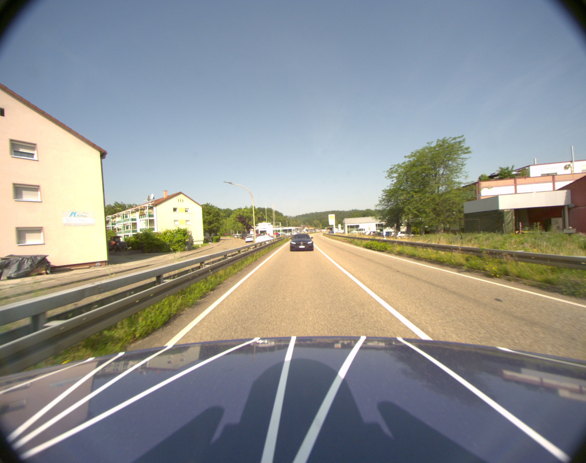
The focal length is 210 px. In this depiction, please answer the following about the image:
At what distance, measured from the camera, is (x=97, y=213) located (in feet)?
49.4

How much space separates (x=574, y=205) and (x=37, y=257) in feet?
146

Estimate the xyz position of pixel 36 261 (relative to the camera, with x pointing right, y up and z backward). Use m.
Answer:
(-14.80, -1.58, -11.79)

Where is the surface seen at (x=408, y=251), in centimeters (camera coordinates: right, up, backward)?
(661, -103, -1191)

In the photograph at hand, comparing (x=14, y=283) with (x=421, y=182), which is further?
(x=421, y=182)

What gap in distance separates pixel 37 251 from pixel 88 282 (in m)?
6.50

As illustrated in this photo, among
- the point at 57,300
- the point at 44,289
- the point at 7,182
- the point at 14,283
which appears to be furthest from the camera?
the point at 7,182

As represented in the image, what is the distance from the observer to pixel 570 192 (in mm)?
20605

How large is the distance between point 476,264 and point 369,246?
10.5 metres

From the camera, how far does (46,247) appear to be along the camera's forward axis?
43.0 ft

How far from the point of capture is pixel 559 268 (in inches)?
197

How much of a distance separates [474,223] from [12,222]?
41892 mm

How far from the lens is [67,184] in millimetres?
13926

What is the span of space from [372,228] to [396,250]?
59.5 m

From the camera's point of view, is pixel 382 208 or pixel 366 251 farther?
pixel 382 208

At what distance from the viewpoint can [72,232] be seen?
1403 centimetres

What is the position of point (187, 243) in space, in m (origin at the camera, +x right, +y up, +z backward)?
(-14.64, -1.29, -28.24)

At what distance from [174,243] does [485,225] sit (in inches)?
1482

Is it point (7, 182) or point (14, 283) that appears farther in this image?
point (7, 182)

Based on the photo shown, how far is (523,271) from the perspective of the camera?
19.6 ft

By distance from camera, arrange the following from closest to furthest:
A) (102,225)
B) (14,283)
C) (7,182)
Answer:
(14,283) < (7,182) < (102,225)

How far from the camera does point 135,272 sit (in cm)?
1309

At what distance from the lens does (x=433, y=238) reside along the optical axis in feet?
86.1
